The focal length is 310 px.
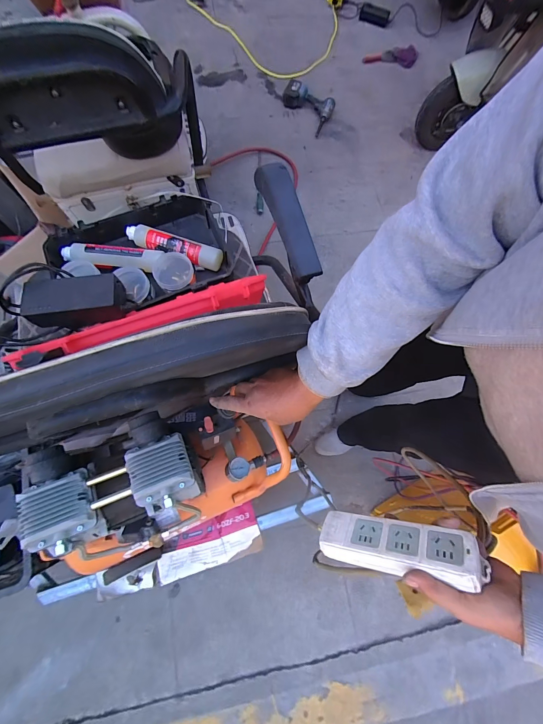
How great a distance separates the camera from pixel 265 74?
1.758 m

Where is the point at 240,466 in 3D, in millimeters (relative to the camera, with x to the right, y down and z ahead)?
(-68, 228, 671)

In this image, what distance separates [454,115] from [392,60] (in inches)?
32.47

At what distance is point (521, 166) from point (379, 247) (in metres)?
0.115

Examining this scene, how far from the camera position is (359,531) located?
373 mm

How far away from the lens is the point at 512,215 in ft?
0.630

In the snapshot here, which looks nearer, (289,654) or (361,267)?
(361,267)

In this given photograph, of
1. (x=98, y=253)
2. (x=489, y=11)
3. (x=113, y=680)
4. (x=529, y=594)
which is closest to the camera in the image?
(x=529, y=594)

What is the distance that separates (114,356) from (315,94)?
206.4cm

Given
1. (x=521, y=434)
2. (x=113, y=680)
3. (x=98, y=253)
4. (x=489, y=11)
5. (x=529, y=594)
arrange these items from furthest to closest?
(x=489, y=11) > (x=113, y=680) > (x=98, y=253) > (x=529, y=594) > (x=521, y=434)

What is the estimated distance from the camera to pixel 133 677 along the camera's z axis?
2.995 feet

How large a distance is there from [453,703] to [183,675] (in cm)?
79.9

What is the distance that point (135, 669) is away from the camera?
3.014 ft

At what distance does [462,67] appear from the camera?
4.309 ft

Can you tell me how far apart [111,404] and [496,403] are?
14.24 inches

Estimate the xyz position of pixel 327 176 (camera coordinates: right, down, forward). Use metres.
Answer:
(0.286, -0.950, 1.570)

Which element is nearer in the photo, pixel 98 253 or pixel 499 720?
pixel 98 253

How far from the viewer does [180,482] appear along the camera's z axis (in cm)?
53.1

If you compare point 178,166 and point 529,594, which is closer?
point 529,594

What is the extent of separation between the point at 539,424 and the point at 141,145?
925 mm

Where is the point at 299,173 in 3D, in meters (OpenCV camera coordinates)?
(0.144, -0.955, 1.557)

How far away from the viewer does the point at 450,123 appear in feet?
4.694

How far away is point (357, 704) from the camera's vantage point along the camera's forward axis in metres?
0.904
